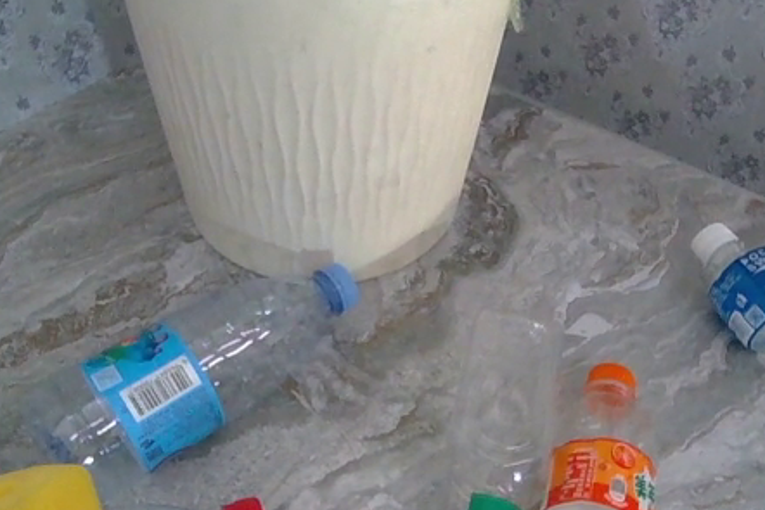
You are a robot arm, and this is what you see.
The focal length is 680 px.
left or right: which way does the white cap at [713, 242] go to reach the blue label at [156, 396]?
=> left
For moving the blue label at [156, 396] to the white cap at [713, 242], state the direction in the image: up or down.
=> up
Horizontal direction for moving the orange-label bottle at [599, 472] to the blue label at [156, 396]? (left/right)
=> left
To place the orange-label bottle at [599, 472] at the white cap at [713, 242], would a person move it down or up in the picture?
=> up
